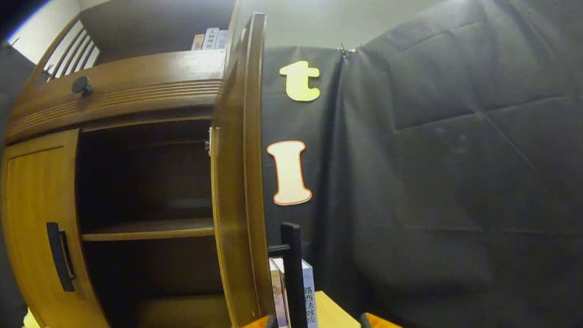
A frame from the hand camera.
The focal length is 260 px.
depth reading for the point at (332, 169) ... 46 inches
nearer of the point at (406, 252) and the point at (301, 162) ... the point at (406, 252)
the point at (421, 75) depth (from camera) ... 30 inches
